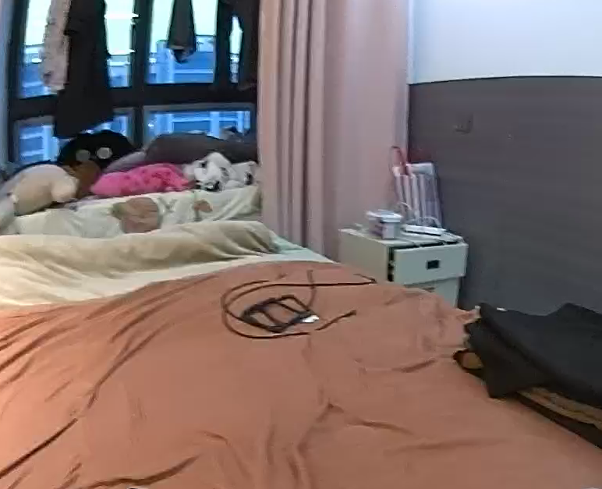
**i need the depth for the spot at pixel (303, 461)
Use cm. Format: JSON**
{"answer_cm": 50.8}

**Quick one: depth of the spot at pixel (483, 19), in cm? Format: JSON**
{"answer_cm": 179.3}

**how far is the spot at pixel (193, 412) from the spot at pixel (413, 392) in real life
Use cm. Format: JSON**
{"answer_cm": 32.4}

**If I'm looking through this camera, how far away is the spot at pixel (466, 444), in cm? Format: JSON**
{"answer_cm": 52.9}

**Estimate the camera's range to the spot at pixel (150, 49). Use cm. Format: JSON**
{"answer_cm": 249.0}

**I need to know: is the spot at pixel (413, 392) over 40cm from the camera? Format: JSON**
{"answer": true}

